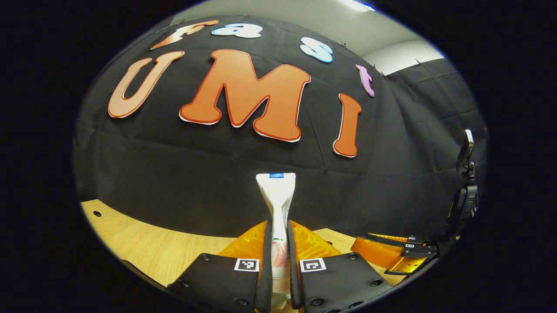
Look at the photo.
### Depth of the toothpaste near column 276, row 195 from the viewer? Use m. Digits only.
0.138

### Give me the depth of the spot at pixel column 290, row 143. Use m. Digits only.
0.431

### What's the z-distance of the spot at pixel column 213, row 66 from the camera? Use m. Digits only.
0.294

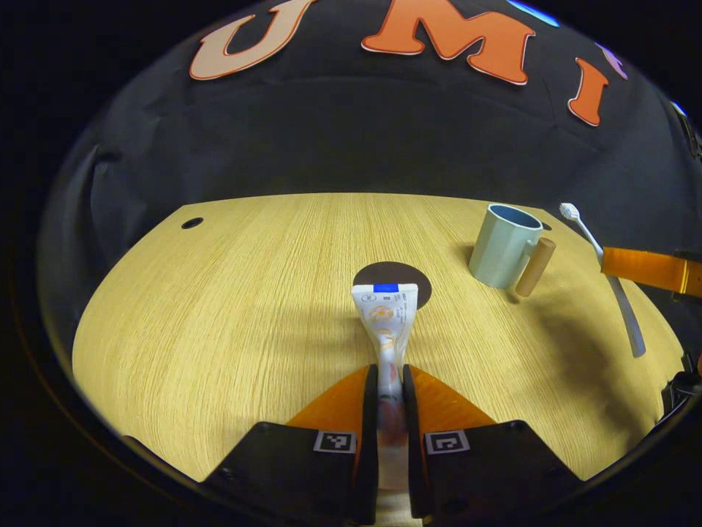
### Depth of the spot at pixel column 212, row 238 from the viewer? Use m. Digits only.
0.359

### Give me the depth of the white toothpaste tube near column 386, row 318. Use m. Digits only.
0.140

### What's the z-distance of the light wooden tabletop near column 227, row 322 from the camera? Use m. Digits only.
0.212

